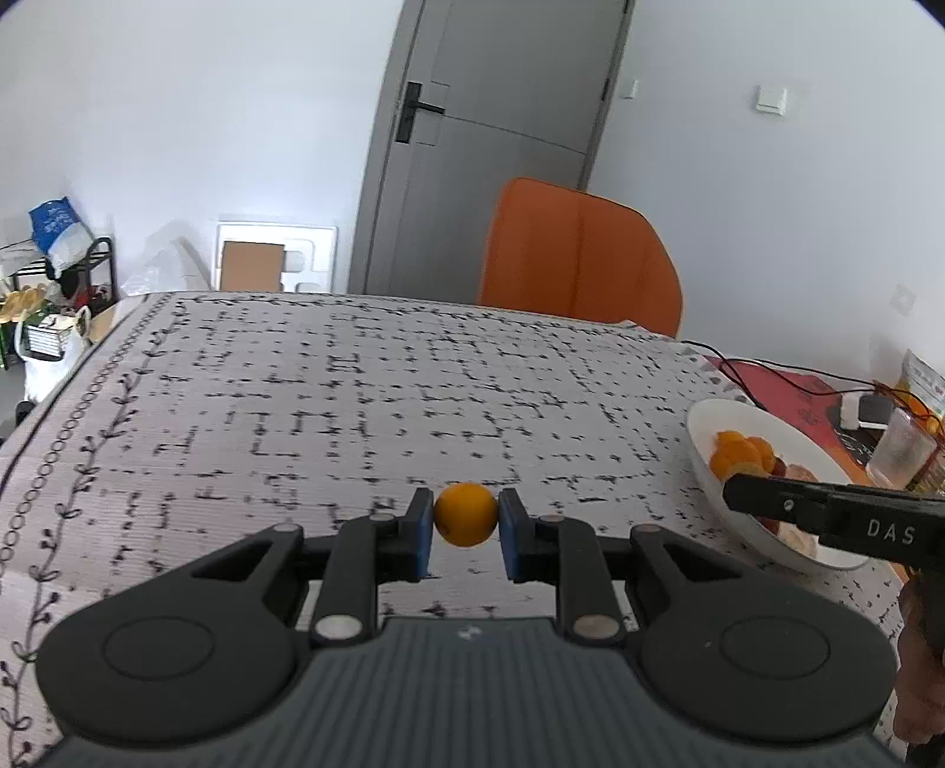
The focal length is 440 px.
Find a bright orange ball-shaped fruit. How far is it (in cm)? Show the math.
Pixel: (467, 510)
Edges: (466, 483), (466, 546)
Size in pixels = 546 - 483 = 63 px
Real size ≈ 2.0 cm
Depth = focal length × real size / size in pixels = 440 × 2.0 / 63 = 14.0 cm
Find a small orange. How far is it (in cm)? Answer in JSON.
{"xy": [766, 452], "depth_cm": 29.7}
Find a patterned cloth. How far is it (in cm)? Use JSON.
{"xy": [221, 417], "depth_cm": 25.0}
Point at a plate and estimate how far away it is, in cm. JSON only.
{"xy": [710, 417], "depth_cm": 34.3}
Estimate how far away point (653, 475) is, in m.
0.304
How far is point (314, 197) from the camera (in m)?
1.433
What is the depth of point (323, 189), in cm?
142.8
